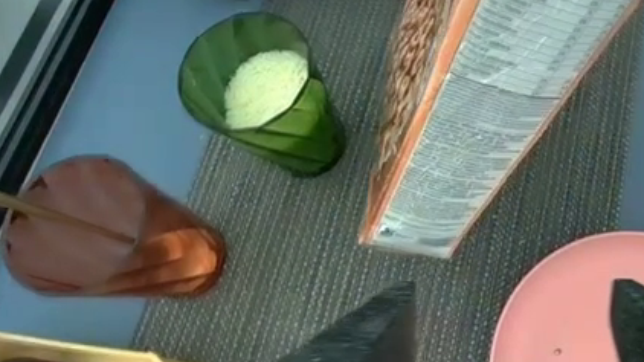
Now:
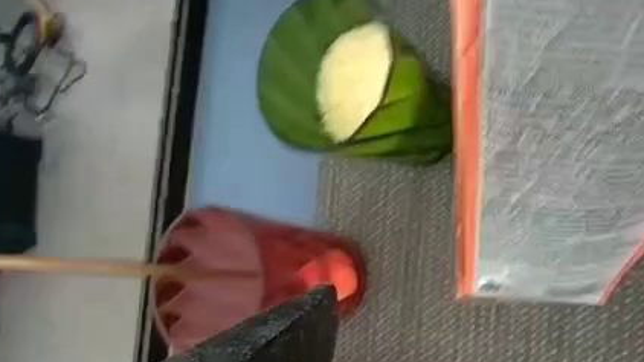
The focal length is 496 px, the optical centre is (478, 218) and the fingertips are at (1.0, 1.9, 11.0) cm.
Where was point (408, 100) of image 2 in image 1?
[310, 113]
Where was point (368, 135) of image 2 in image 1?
[274, 129]
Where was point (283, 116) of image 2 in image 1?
[193, 98]
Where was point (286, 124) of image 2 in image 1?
[195, 105]
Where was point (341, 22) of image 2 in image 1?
[265, 42]
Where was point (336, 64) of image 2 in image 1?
[252, 73]
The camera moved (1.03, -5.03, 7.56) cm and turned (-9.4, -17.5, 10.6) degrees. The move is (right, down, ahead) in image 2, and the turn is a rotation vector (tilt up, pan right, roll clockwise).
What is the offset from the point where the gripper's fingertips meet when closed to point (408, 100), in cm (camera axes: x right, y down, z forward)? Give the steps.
Match in image 1: (310, 113)
Lens distortion: small
With the camera's turn undone = (310, 113) rotated by (9.4, 17.5, -10.6) degrees = (440, 52)
Parallax in y = 52 - 100 = -48 px
Pixels from centre = 52 - 218 = -166 px
Depth = (focal length * move down - pixels from centre * move ahead) / parallax = (496 * (-5.03) - (-166) * 7.56) / (-48) = (-2494.88 - (-1254.96)) / (-48) = -1239.92 / (-48) = 25.8 cm
Right of the camera = (x - centre x) * depth / focal length = (408 - 478) * 25.8 / 496 = -3.6 cm
Down from the camera = (y - centre y) * depth / focal length = (100 - 218) * 25.8 / 496 = -6.1 cm
Offset = (right, down, depth) - fingertips = (-3.6, -6.1, 25.8) - (1.0, 1.9, 11.0) = (-4.6, -8.0, 14.8) cm
Between the fingers? no
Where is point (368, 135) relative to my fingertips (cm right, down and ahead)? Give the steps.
Match in image 1: (274, 129)
Lens distortion: small
With the camera's turn undone = (274, 129) rotated by (9.4, 17.5, -10.6) degrees = (412, 77)
Parallax in y = 77 - 135 = -58 px
Pixels from centre = 77 - 218 = -141 px
Depth = (focal length * move down - pixels from centre * move ahead) / parallax = (496 * (-5.03) - (-141) * 7.56) / (-58) = (-2494.88 - (-1065.96)) / (-58) = -1428.92 / (-58) = 24.6 cm
Right of the camera = (x - centre x) * depth / focal length = (368 - 478) * 24.6 / 496 = -5.5 cm
Down from the camera = (y - centre y) * depth / focal length = (135 - 218) * 24.6 / 496 = -4.1 cm
Offset = (right, down, depth) - fingertips = (-5.5, -4.1, 24.6) - (1.0, 1.9, 11.0) = (-6.5, -6.0, 13.6) cm
Between the fingers? no
